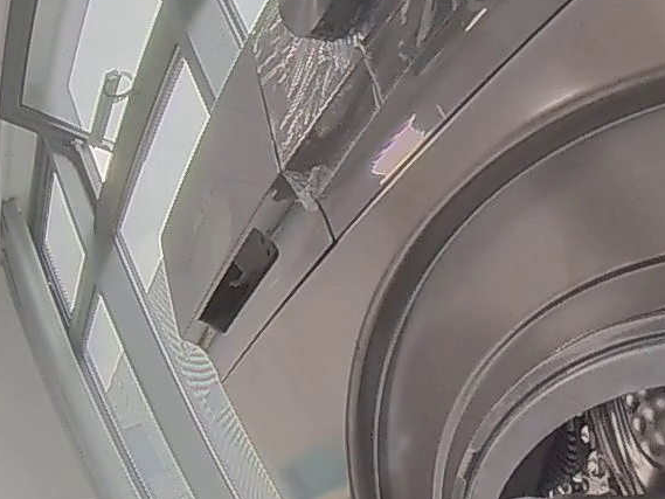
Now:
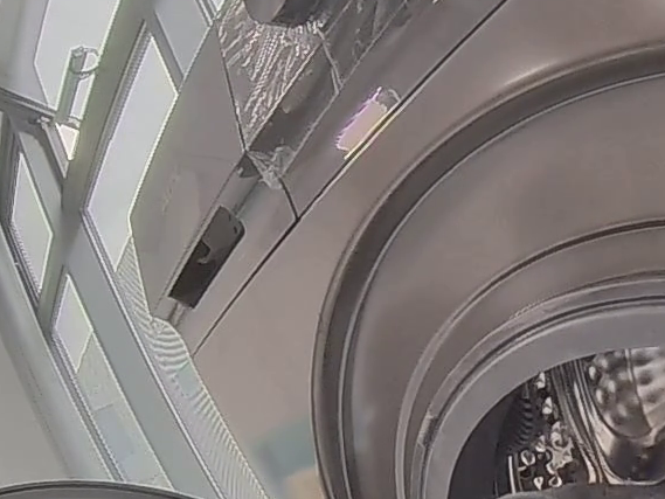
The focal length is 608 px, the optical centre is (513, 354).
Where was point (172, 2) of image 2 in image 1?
[205, 26]
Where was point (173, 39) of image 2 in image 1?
[206, 62]
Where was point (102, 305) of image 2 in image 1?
[134, 328]
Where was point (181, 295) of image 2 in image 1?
[213, 318]
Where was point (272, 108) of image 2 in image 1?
[309, 126]
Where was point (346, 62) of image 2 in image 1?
[387, 78]
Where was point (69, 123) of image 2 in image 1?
[103, 145]
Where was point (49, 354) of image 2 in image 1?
[81, 377]
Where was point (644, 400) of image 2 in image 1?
out of view
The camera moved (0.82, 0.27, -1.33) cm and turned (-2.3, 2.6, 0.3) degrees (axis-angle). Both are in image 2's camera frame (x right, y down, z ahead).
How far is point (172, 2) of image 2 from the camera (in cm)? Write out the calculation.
Match in image 1: (205, 26)
Lens distortion: too large to triangulate
Estimated depth ≈ 136.5 cm
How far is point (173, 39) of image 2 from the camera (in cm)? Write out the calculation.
Match in image 1: (206, 62)
Lens distortion: too large to triangulate
Estimated depth ≈ 134.9 cm
